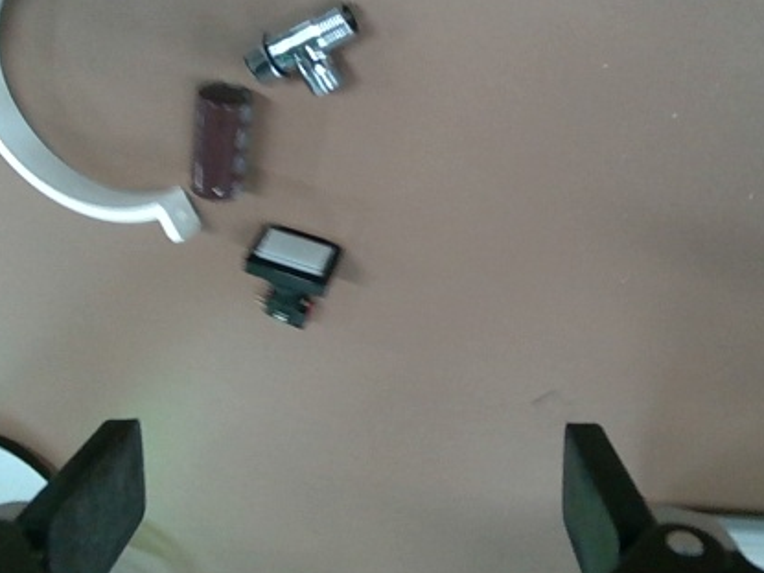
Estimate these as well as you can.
From the camera's view, which side of the gripper, right or left, is opposite the side the white curved clamp near 0,116 is on?
right

Does nudging the black switch near 293,268 toward the right edge of the picture mean closing in on the white curved clamp near 0,116 sideways?
no

If the robot collected items in top-down order as shown in the photo, which of the black switch near 293,268 or the chrome fitting near 304,52 would be collected later?
the black switch

